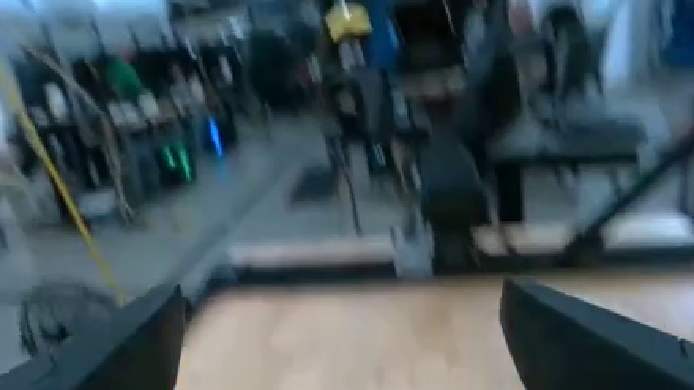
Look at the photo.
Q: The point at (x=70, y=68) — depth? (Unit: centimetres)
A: 440.8 centimetres
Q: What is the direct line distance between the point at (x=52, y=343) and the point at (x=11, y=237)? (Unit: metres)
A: 3.171 metres
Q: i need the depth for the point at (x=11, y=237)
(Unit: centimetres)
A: 415.8 centimetres
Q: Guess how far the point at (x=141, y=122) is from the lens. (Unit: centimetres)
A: 454.1 centimetres
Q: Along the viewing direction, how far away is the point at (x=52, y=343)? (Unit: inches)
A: 64.6 inches
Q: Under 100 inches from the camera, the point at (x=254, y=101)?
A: no
